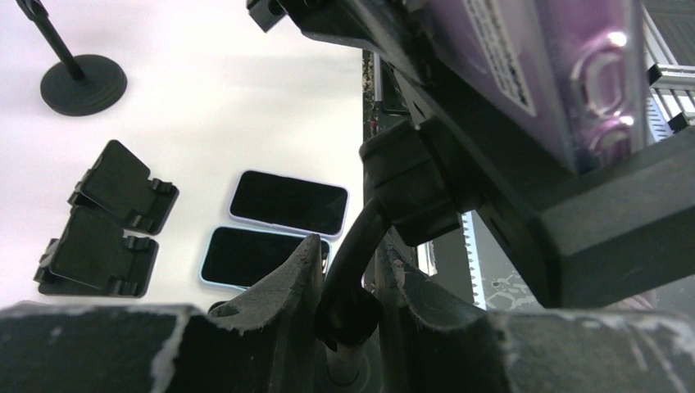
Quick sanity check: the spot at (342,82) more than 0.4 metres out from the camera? Yep.
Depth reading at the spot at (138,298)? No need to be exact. 0.40 metres.
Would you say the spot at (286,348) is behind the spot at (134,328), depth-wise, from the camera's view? Yep.
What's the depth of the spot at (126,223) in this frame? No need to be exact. 0.42 metres.
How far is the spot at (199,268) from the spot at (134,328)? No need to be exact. 0.42 metres.
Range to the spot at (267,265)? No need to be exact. 0.42 metres.
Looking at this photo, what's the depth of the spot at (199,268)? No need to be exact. 0.41 metres.
